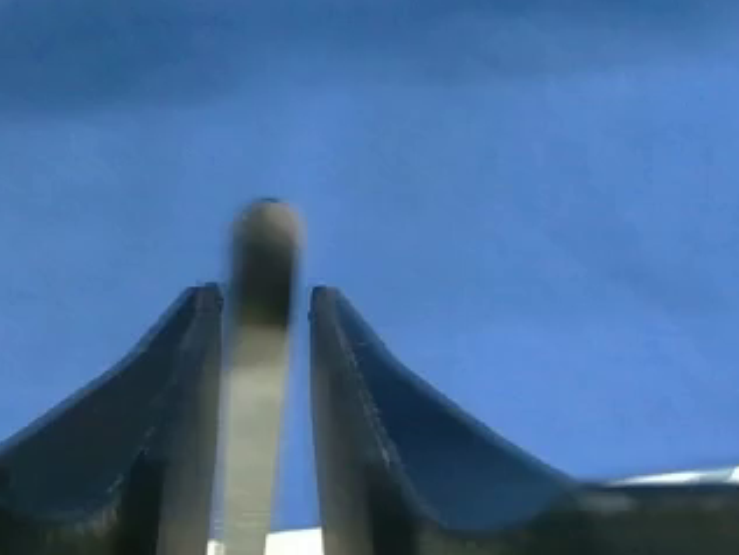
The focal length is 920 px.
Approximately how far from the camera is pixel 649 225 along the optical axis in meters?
0.220

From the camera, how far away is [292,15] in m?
0.167

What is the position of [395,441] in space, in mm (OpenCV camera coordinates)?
(2, 15, 86)

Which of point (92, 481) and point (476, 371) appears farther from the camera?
point (476, 371)

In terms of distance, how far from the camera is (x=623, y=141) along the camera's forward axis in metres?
0.205

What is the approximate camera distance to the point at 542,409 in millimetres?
252

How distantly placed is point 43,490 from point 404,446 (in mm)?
32

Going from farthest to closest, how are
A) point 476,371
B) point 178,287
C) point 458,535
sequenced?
point 476,371 → point 178,287 → point 458,535

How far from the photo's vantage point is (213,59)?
17.5 cm

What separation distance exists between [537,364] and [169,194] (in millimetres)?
105

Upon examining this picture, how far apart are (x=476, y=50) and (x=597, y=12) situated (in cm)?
2.4

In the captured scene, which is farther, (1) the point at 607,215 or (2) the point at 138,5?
(1) the point at 607,215

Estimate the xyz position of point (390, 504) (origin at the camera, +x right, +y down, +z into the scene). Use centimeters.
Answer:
(0.1, 1.8, 7.5)

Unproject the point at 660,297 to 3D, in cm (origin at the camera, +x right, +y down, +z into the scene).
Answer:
(7.0, 0.4, 23.3)

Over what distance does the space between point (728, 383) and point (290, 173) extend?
13.3 centimetres

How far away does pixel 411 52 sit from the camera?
183 mm

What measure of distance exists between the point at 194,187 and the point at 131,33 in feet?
0.138

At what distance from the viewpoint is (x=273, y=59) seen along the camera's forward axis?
17.8cm

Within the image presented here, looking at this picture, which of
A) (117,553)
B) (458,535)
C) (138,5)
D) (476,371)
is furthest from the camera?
(476,371)

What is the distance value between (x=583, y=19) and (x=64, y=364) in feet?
0.473

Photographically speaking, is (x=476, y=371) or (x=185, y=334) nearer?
(x=185, y=334)

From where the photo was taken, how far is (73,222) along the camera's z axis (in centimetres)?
19.8

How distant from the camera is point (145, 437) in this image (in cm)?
8.6
